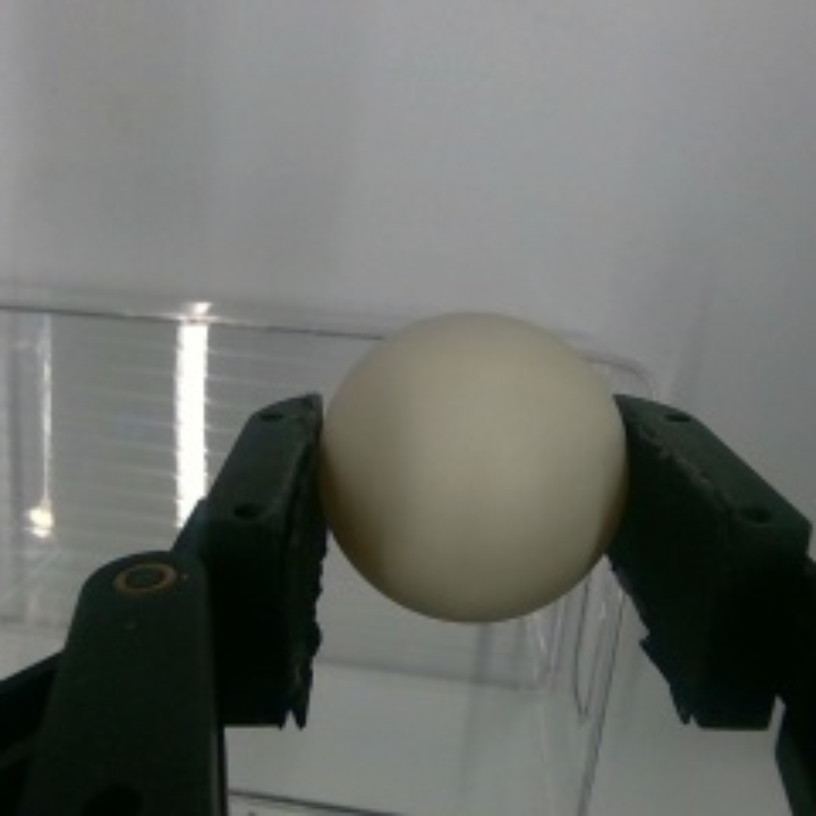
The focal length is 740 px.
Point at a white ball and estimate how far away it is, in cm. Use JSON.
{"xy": [474, 464], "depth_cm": 7.4}
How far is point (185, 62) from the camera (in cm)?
26.5
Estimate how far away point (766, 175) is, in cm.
25.7
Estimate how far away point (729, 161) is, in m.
0.257
